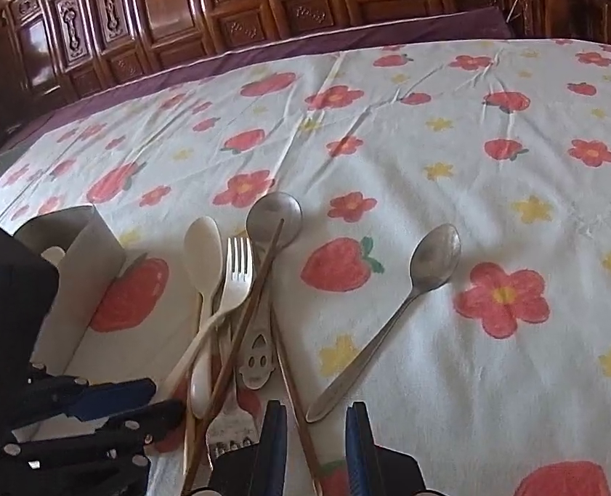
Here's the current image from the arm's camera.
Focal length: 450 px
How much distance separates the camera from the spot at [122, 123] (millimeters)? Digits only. 677
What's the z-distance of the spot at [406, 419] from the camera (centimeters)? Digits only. 19.8
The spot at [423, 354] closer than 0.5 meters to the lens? Yes.
